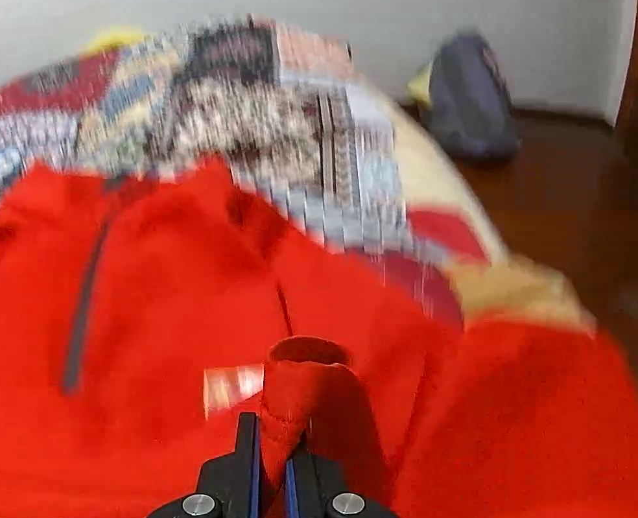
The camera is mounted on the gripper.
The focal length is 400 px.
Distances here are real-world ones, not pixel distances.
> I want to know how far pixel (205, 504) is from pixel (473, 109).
Approximately 1410 mm.
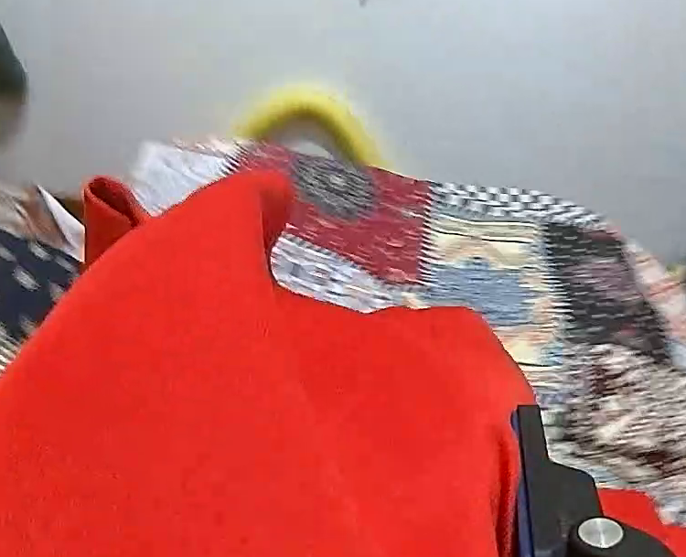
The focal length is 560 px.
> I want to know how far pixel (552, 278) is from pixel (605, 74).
Approximately 931 mm.
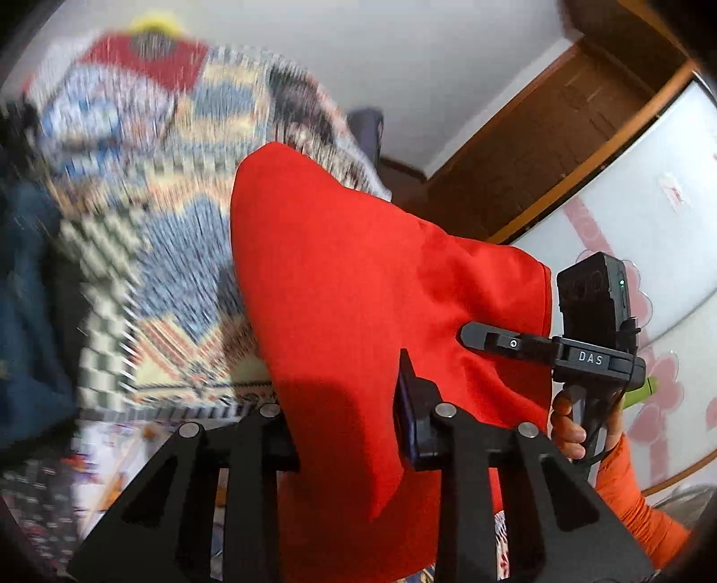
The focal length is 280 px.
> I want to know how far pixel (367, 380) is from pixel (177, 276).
Approximately 188 mm.
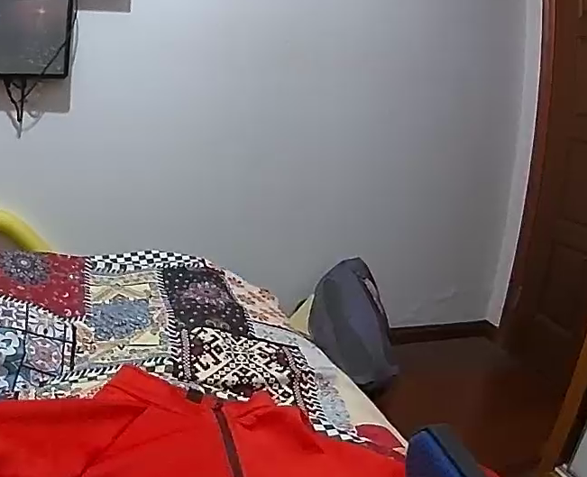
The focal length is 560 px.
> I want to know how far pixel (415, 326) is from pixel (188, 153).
Approximately 1276 mm.
